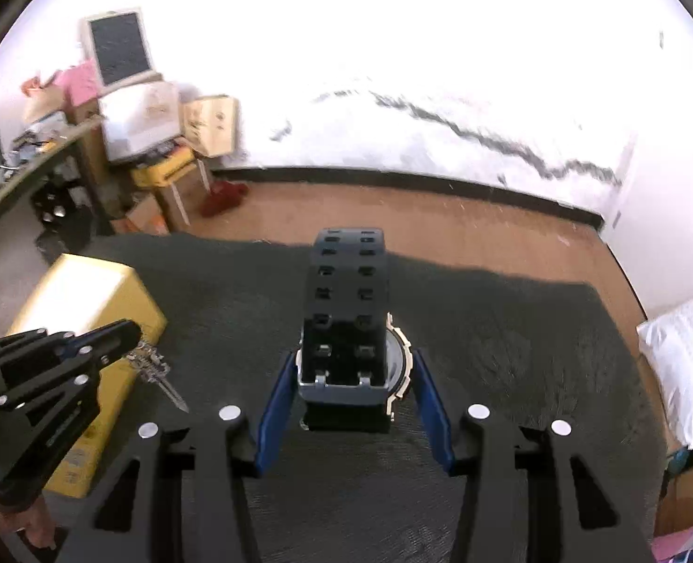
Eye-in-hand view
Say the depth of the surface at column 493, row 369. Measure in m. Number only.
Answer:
0.289
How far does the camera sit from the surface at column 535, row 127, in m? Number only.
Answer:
1.062
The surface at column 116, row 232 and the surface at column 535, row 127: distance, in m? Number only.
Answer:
1.975
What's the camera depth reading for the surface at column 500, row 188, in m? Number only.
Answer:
1.341
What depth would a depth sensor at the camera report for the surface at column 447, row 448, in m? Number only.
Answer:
0.065
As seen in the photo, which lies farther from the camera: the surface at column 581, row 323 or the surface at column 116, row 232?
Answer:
surface at column 116, row 232
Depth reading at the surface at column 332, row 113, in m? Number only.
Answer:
1.283
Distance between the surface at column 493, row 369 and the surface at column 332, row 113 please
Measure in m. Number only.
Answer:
1.404
